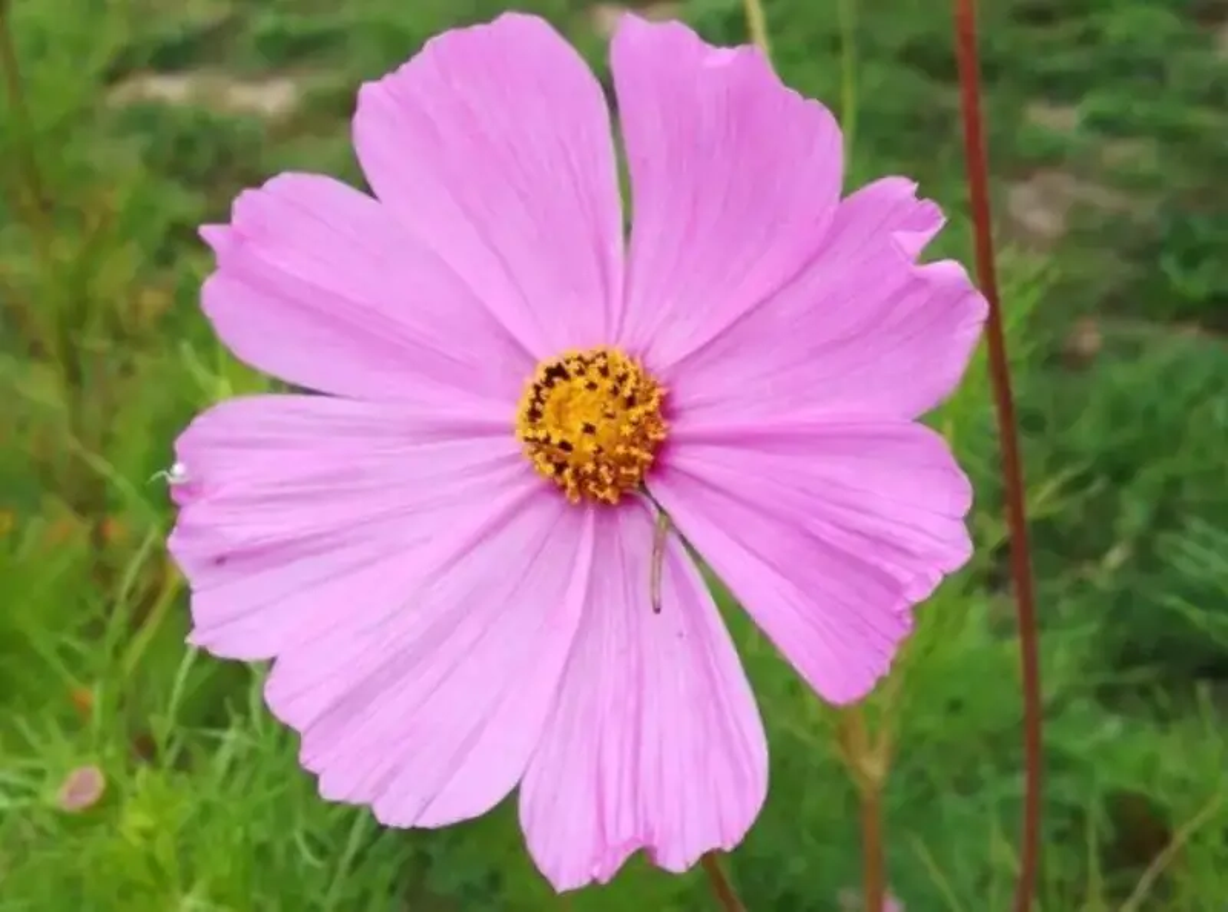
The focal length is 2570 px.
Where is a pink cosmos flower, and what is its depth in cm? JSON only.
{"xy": [570, 438], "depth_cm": 23.0}
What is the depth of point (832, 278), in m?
0.21
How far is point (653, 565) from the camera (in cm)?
22.9
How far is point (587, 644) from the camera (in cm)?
23.1
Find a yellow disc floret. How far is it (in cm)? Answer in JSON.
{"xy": [591, 422], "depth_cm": 22.6}
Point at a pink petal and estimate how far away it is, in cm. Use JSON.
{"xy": [643, 725], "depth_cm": 22.6}
